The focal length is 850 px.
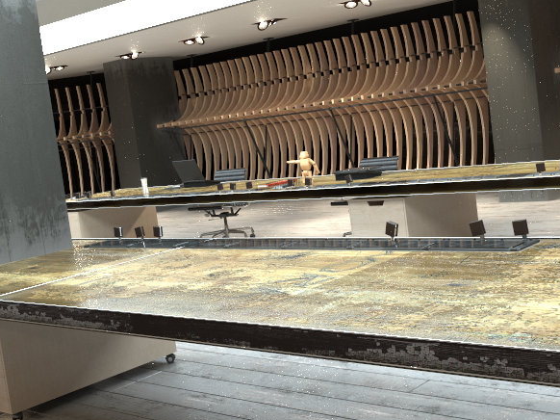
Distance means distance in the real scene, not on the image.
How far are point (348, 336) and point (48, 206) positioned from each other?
329 centimetres

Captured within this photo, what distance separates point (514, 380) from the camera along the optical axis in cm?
215

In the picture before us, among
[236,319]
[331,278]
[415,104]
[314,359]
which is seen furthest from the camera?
[415,104]

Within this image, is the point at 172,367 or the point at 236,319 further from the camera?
the point at 172,367

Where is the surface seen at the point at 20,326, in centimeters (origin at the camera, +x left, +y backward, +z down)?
(135, -445, 60)

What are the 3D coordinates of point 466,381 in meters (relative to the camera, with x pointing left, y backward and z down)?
(-0.91, -4.18, 0.84)

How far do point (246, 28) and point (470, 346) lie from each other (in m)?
11.0

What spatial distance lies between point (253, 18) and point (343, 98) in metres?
1.90

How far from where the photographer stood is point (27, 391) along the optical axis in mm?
4465

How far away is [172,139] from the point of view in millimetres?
15713

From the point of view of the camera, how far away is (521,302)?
2.58 meters

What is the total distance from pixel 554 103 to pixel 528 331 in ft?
28.5

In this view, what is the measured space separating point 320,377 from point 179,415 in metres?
0.79

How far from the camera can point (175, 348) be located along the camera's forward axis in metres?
5.22

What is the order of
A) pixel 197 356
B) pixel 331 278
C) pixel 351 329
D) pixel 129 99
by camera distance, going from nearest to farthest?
pixel 351 329, pixel 331 278, pixel 197 356, pixel 129 99

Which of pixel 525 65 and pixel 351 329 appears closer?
pixel 351 329

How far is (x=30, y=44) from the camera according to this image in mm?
5235

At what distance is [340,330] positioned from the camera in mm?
2496

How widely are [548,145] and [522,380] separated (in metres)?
8.59

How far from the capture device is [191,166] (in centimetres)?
930

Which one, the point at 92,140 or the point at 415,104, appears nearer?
the point at 415,104

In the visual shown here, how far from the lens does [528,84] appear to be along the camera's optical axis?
10.1 m

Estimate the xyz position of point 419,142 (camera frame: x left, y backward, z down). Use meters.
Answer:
(-2.08, -12.75, -1.02)
